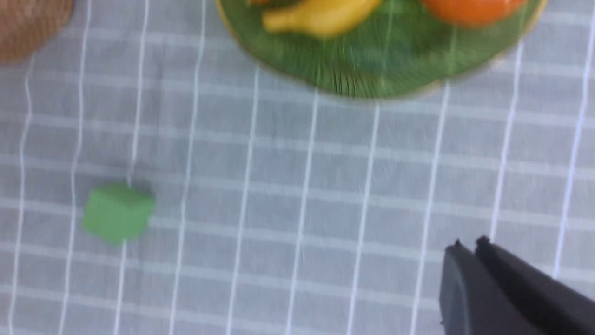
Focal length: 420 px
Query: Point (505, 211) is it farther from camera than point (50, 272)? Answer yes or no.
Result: No
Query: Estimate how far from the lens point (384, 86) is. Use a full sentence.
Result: The distance between the lens and point (384, 86) is 284 mm.
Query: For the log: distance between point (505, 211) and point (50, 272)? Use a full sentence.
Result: The 3D distance between point (505, 211) and point (50, 272) comes to 381 mm.
